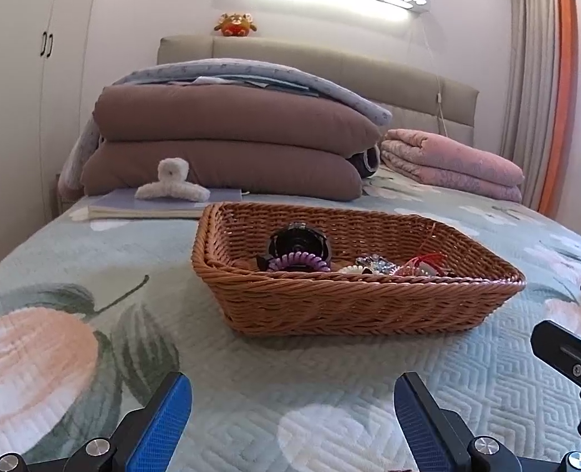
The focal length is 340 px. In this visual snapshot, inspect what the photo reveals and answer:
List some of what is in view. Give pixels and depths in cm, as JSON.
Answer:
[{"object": "wicker basket", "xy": [358, 306], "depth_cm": 23.7}, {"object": "bedspread", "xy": [246, 461], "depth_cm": 14.6}]

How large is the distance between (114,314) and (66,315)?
0.047 meters

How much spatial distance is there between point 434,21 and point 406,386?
2464mm

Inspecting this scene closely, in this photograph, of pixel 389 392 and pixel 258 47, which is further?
pixel 258 47

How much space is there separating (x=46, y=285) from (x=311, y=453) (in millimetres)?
302

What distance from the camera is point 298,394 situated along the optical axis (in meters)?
0.198

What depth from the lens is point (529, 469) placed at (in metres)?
0.054

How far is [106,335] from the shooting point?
0.228m

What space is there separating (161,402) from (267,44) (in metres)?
1.884

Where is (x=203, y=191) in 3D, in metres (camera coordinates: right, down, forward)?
(-0.149, -0.080, 0.579)

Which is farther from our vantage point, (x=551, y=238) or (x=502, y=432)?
(x=551, y=238)

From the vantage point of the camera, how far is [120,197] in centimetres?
56.6

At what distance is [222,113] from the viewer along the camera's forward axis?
2.184ft

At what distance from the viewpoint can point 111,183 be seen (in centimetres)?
63.2

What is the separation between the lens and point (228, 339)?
24.6 centimetres

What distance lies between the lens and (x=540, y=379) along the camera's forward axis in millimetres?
218

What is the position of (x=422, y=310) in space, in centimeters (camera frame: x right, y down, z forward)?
(10.4, 5.7, 25.2)

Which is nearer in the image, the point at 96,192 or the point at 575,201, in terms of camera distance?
the point at 96,192
